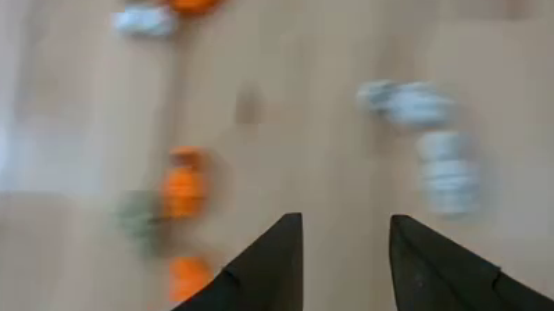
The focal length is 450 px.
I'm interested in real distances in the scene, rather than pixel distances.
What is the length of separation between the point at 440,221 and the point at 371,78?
2.81 inches

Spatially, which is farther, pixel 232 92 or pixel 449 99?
pixel 232 92

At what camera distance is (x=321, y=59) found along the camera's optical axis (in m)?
0.216

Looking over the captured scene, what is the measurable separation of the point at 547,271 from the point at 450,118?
2.86 inches

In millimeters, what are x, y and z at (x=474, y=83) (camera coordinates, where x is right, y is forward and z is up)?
(87, 191, 31)

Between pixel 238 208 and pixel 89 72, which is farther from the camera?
pixel 89 72

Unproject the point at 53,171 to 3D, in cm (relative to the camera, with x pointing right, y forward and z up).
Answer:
(-12.1, 25.3, -0.9)

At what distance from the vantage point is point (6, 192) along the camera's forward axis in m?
0.260

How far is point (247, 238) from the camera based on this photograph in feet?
0.694

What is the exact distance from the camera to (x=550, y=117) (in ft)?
0.588

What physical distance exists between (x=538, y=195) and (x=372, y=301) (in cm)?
8.1

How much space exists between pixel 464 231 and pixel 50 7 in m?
0.261

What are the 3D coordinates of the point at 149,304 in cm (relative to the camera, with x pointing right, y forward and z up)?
(-6.1, 22.1, -7.2)

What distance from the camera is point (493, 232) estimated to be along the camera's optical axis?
179mm

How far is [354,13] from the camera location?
215 millimetres

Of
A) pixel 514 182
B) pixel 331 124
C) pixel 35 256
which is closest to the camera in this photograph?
pixel 514 182

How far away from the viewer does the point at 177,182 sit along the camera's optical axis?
0.715 feet

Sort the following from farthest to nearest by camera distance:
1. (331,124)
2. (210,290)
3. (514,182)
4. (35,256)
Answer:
(35,256)
(331,124)
(514,182)
(210,290)

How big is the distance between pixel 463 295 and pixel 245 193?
15.6cm

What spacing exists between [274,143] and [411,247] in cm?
13.6

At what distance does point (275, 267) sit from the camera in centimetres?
7.6

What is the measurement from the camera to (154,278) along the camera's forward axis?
22.3 cm

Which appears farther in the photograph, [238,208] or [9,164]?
[9,164]
